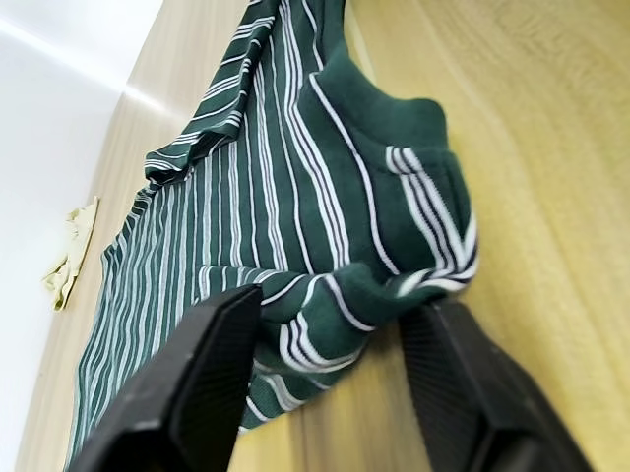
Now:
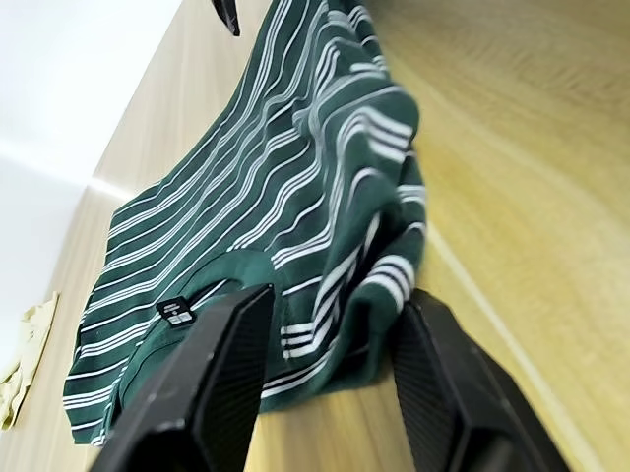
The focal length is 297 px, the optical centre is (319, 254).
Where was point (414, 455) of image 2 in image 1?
on the gripper
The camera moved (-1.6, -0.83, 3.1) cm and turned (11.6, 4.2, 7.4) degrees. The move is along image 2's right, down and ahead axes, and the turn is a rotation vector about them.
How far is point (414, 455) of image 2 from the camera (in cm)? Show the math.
Match in image 1: it moves with the camera, so can't triangulate
Estimated depth ≈ 7.0 cm
